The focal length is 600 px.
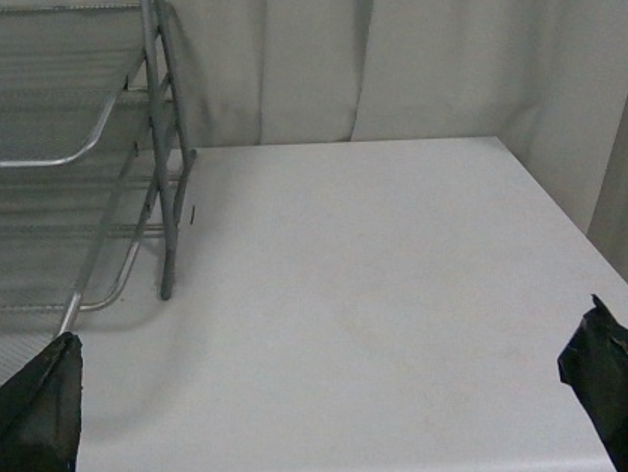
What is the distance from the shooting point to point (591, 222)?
81.6cm

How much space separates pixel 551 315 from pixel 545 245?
10.6 cm

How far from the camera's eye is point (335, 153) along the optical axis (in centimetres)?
74.1

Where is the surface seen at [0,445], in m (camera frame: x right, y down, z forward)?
(-0.039, 0.026, 0.072)

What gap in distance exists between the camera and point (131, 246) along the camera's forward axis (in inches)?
17.56

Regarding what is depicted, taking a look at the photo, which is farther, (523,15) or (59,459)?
(523,15)

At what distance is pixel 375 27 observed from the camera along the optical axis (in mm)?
650

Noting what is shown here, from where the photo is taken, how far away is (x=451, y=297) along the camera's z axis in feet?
1.704

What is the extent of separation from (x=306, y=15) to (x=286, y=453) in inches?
17.81

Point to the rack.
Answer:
[0,131]

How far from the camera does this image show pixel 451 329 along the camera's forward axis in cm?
48.8

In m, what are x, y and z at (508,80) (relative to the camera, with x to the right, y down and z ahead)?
(0.228, -0.183, 0.720)

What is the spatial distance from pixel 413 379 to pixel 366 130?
0.371 metres

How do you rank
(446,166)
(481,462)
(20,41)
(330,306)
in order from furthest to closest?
(446,166) > (20,41) > (330,306) > (481,462)

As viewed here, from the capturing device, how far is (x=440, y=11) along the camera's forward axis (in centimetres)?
65.7

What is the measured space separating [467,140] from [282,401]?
473mm

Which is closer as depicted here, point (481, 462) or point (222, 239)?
point (481, 462)

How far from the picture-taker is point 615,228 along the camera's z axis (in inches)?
32.14
